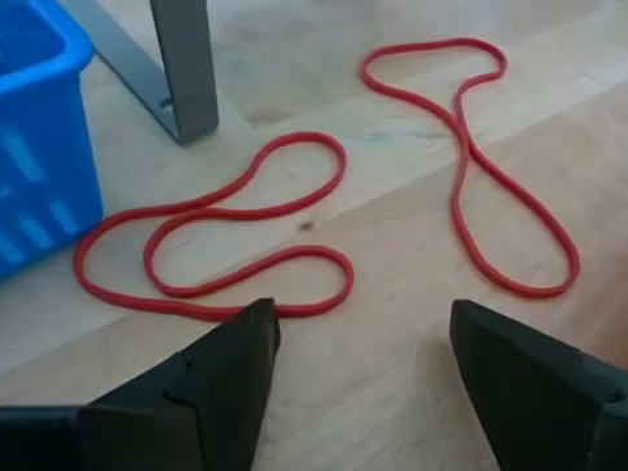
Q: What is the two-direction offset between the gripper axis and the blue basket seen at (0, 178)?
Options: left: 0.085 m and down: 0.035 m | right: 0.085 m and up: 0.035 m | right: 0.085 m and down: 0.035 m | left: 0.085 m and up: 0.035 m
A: left: 0.085 m and up: 0.035 m
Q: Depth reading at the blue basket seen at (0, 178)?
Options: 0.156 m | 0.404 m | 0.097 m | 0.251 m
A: 0.097 m
